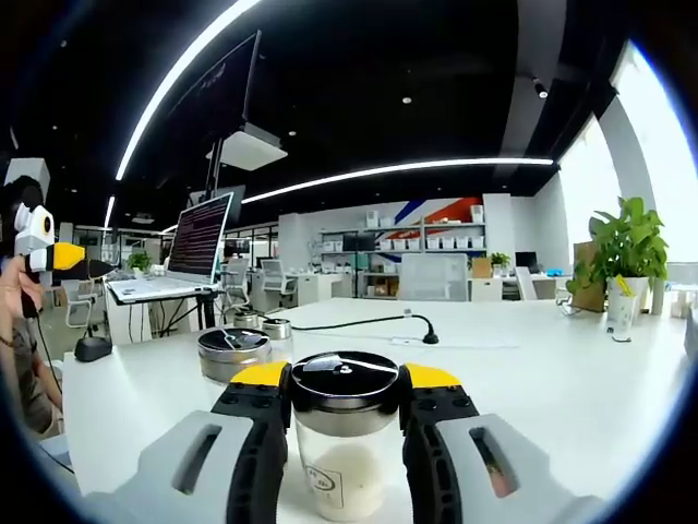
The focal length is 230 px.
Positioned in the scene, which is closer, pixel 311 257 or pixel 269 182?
pixel 269 182

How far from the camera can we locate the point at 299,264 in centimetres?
537.9

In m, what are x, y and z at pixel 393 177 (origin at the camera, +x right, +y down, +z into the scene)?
(0.974, -1.760, 4.570)

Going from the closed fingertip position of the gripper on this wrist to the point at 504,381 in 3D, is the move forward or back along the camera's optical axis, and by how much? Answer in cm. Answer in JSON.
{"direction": "forward", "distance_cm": 11.6}

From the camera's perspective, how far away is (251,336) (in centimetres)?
15.1

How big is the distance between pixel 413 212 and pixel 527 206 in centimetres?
276.1

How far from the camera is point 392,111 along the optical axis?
2.468 m

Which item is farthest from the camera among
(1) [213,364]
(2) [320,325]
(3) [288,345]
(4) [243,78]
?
(2) [320,325]

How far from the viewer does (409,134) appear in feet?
9.742

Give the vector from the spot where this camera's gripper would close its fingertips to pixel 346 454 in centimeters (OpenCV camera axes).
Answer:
(-1.2, 3.3, -5.1)

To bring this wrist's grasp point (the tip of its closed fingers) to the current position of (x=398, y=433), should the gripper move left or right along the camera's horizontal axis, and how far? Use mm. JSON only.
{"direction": "right", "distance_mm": 41}

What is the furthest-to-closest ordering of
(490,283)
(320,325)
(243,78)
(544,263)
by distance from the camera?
1. (544,263)
2. (490,283)
3. (320,325)
4. (243,78)

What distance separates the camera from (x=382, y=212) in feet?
18.076

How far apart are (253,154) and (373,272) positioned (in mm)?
3500

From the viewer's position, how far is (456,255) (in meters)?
1.354

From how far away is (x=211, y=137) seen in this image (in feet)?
1.485

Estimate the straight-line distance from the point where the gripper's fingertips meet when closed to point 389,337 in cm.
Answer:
42.4

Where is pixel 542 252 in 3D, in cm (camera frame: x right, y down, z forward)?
(407.9, -17.0, 351.1)

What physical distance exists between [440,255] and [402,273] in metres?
0.269

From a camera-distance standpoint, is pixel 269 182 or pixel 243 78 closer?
pixel 243 78

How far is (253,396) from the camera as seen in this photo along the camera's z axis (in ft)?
0.230

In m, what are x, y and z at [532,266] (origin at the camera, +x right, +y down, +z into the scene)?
(2.497, 0.081, 2.351)

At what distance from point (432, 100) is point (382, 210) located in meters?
3.471

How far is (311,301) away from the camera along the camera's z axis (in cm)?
340.6

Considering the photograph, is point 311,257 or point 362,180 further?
point 311,257

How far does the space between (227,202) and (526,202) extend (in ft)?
18.347

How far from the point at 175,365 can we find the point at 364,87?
2.786 metres
